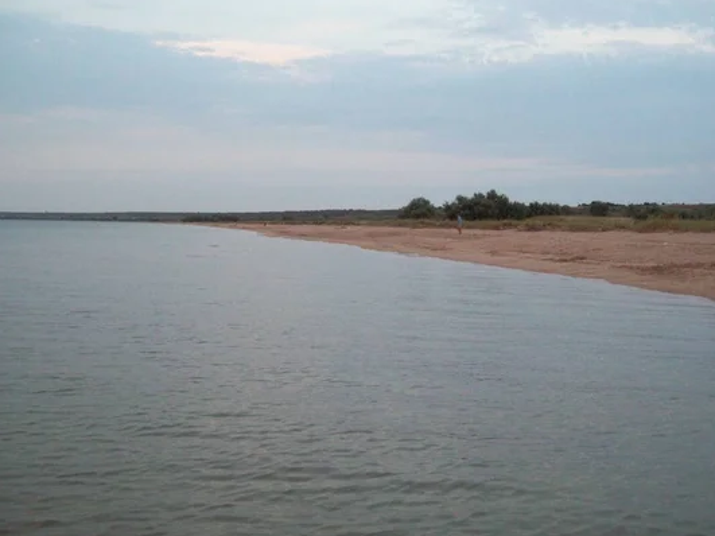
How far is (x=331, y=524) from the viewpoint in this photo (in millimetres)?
6544

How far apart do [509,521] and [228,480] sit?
96.9 inches

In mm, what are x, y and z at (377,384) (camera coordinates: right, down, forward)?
(269, 1550, 11277)

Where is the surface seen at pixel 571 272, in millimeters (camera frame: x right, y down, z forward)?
(7711, 169, 30462)

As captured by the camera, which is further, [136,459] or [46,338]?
[46,338]

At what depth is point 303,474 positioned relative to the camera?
762 centimetres

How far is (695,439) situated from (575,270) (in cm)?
2270

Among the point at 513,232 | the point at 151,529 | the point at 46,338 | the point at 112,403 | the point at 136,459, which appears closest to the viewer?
the point at 151,529

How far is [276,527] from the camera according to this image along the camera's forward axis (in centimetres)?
648

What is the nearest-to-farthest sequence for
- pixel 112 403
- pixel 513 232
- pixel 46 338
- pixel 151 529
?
pixel 151 529
pixel 112 403
pixel 46 338
pixel 513 232

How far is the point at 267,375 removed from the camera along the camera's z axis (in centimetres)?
1180

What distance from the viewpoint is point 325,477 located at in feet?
24.8

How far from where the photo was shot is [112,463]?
781cm

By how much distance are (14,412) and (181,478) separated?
3.10 metres

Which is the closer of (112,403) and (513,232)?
(112,403)

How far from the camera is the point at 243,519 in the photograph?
6.64 metres

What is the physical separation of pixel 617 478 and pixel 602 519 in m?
1.00

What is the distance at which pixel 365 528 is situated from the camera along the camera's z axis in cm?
648

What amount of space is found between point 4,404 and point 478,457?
554cm

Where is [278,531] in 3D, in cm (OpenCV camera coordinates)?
(-60, 199, 641)

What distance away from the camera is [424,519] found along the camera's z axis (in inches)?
264

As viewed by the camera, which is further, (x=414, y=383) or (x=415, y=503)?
(x=414, y=383)

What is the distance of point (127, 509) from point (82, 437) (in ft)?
7.01
